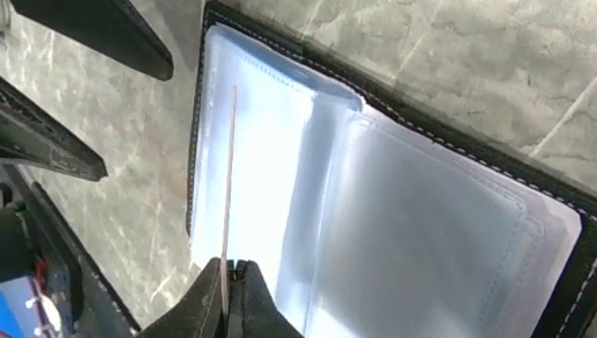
[request] Which is the far one, the point at 231,167 or point 163,82?
[reply] point 163,82
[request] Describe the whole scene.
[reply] A black-edged wallet or card holder with clear, pale-looking plastic sleeves lies on a mottled grey surface. A dark gripper reaches in from the bottom, holding a thin, flat item seen edge-on over the sleeves. More black parts with pointed ends stick in from the left, and there is a bit of blue in the lower left corner.
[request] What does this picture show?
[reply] A black gripper holds a thin item seen edge-on above a black-edged wallet or card holder with clear plastic sleeves.
[request] What's the length of the vector from the card holder at 471,254 to point 517,287 (inches)?
[reply] 0.5
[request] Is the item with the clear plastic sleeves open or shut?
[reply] Open
[request] Can you tell how far the card holder at 471,254 is from the camera (inches)?
[reply] 5.6
[request] Find the distance between the point at 231,167 and point 532,178. Use inches.
[reply] 4.2
